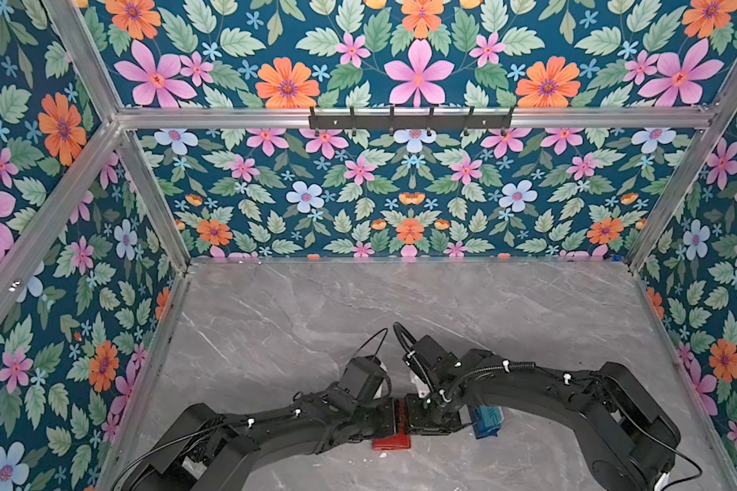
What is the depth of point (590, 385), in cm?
55.0
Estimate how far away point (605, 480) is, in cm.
53.7
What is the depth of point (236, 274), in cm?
121.9
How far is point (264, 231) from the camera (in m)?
1.203
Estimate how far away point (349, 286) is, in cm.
117.9
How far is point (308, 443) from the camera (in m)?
0.637
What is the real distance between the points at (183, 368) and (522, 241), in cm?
87.5
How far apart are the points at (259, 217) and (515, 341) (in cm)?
68.1
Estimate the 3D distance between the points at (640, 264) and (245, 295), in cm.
102.4
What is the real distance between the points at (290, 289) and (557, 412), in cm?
77.1
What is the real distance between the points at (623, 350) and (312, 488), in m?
0.735
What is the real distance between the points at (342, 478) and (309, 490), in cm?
6.3
